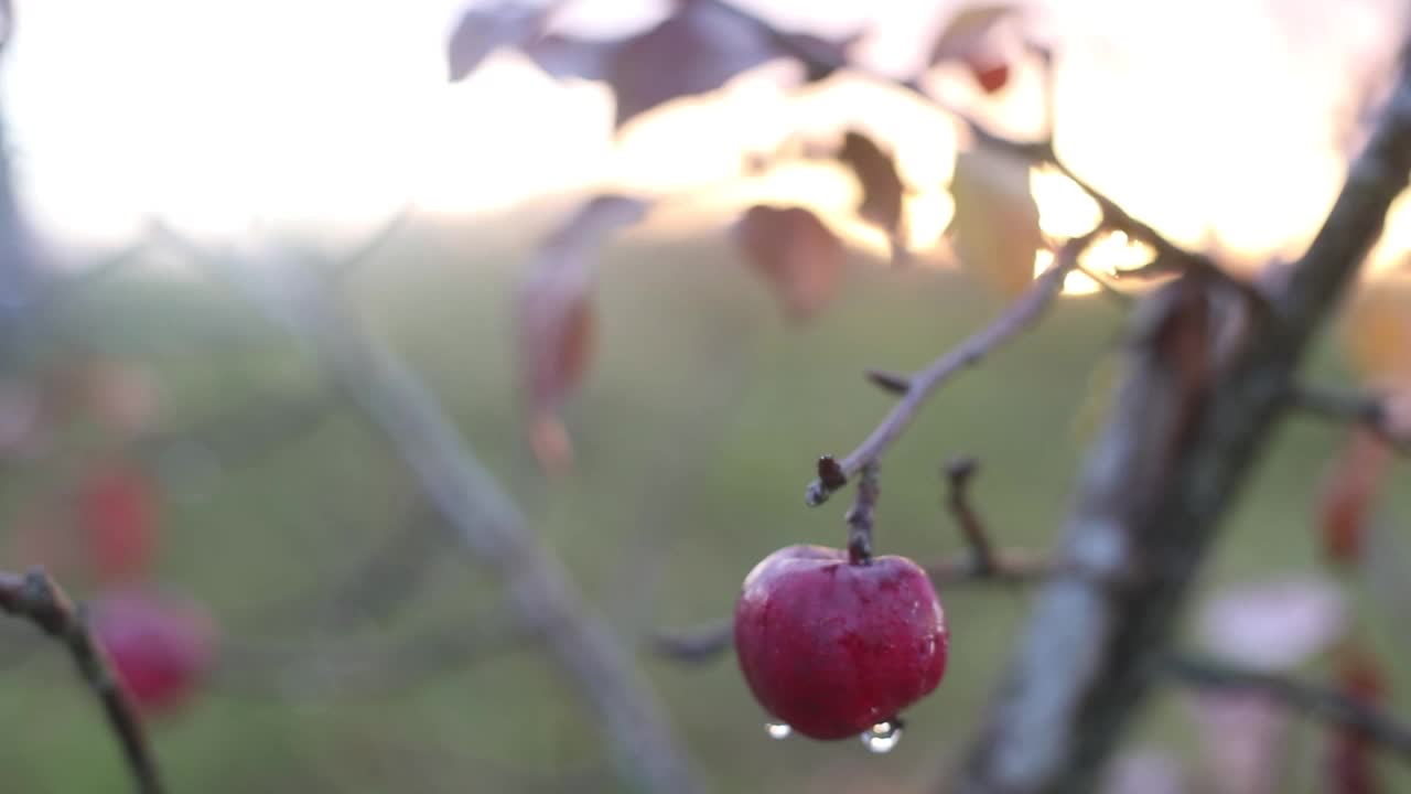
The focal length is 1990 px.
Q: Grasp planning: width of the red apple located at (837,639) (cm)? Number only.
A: 2.6
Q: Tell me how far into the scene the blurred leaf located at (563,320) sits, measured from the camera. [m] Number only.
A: 0.348
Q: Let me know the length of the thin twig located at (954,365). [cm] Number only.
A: 5.0
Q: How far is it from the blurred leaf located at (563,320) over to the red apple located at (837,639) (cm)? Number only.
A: 11.9
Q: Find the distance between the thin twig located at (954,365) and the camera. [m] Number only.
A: 0.253
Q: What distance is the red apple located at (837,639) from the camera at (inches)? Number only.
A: 9.6
